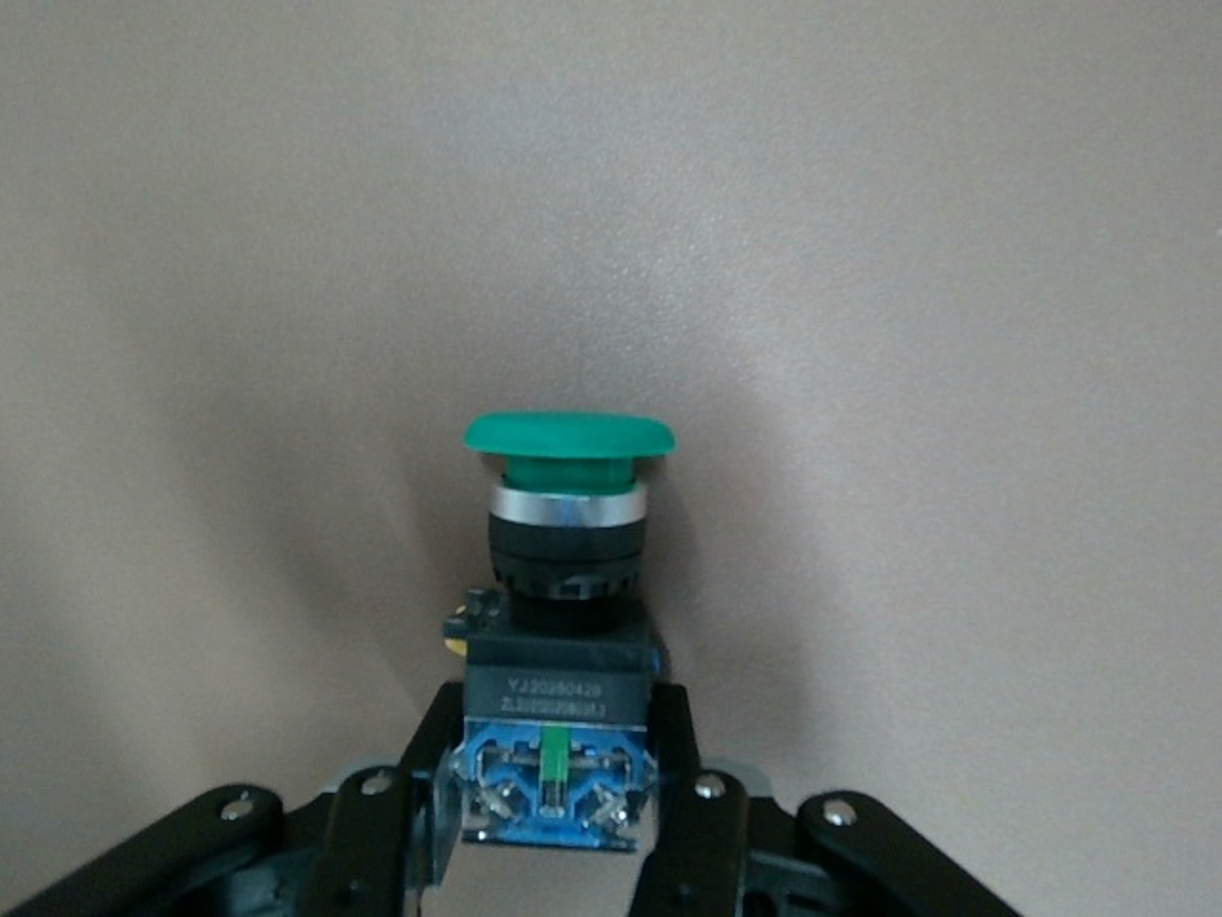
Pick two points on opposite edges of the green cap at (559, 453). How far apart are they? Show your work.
Actual span ≈ 3.0 cm
Opposite edges: (491, 453), (665, 453)
Span in the image = 665 - 491 = 174 px
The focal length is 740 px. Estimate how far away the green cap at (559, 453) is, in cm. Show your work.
Depth = focal length * actual span / span in the image = 740 * 3.0 / 174 = 12.8 cm
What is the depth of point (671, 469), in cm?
15.1
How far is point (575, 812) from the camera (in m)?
0.126
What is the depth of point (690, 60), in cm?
14.5
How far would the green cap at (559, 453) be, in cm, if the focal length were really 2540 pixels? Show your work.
Depth = focal length * actual span / span in the image = 2540 * 3.0 / 174 = 43.8 cm
